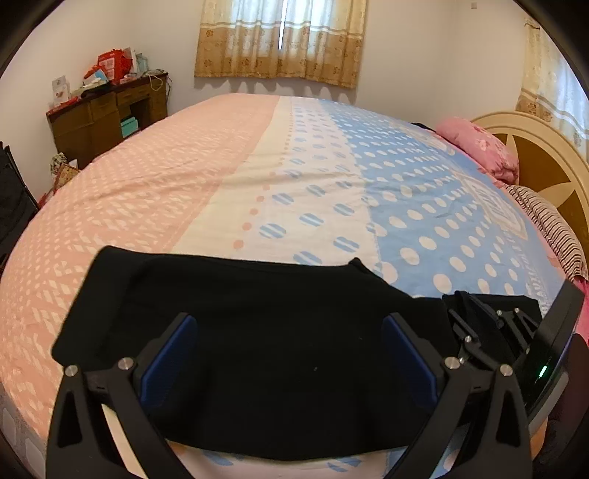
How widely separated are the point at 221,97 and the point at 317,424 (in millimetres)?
1330

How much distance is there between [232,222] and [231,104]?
33.25 inches

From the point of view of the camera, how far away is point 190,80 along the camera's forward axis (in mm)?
1569

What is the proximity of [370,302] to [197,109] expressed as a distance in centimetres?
93.6

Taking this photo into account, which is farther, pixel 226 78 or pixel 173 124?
pixel 226 78

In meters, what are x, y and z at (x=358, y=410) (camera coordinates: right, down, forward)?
(0.051, 0.112, 0.125)

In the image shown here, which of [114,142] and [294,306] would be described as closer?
[294,306]

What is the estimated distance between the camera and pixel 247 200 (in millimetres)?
287

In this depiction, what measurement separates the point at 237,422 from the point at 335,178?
0.36 m

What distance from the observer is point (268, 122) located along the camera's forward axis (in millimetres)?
584

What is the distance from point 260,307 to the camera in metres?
0.17

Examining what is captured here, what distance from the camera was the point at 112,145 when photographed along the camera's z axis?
1.13 metres

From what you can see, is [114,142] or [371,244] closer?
[371,244]

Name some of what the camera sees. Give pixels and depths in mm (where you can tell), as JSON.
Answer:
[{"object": "brown desk", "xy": [107, 114]}, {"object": "pink pillow", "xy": [482, 147]}, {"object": "black pants", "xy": [280, 354], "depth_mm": 147}, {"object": "round headboard", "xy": [545, 155]}, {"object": "bed", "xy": [236, 177], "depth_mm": 326}]

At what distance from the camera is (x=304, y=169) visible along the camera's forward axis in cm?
37.2

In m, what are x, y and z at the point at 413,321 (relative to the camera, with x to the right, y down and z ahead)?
(0.109, 0.060, 0.167)

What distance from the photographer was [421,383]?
6.1cm

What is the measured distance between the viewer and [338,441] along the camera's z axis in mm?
110
